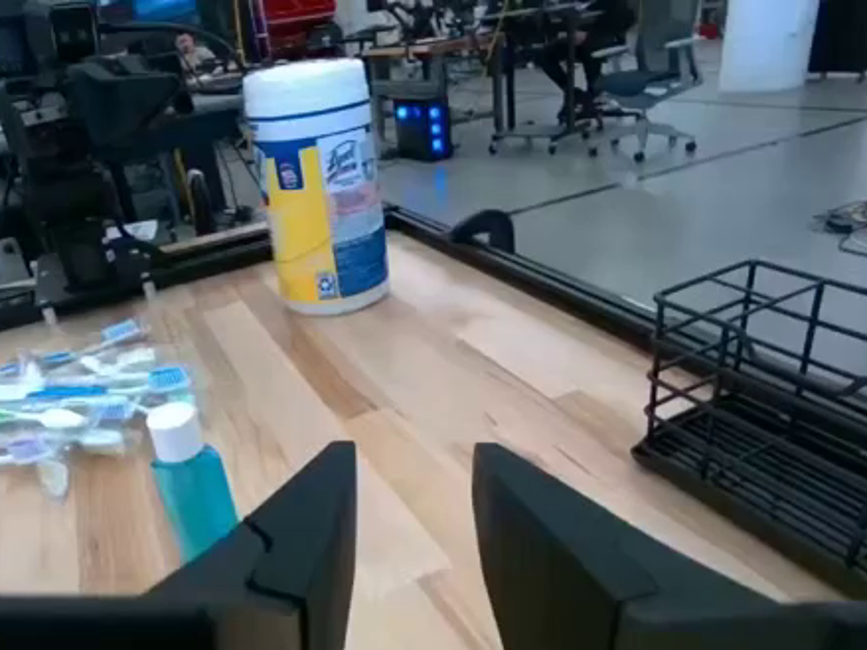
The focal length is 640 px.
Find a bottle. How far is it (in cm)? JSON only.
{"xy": [188, 467], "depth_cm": 30.2}
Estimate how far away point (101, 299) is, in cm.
69.4
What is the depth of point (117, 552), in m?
0.35
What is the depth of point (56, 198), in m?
0.64
